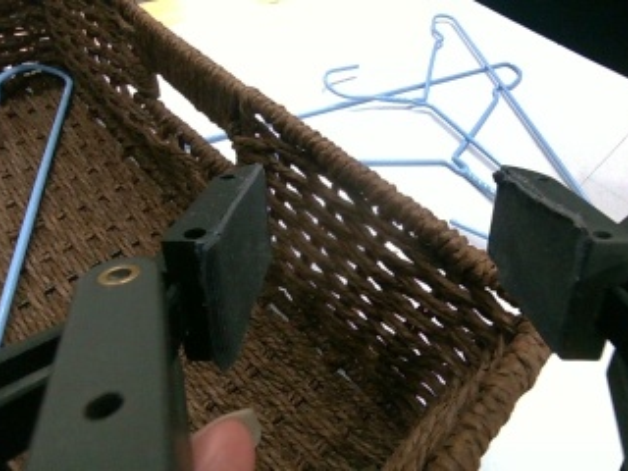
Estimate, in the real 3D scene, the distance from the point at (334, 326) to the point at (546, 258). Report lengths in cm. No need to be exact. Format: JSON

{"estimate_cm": 13}

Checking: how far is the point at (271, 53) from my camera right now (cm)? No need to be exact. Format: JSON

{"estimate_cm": 42}

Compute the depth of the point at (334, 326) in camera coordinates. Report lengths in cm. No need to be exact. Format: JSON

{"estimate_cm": 21}

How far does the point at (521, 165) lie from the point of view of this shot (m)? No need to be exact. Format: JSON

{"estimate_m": 0.36}

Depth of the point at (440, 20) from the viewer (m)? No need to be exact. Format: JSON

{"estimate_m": 0.54}

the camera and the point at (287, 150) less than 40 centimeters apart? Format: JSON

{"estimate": true}

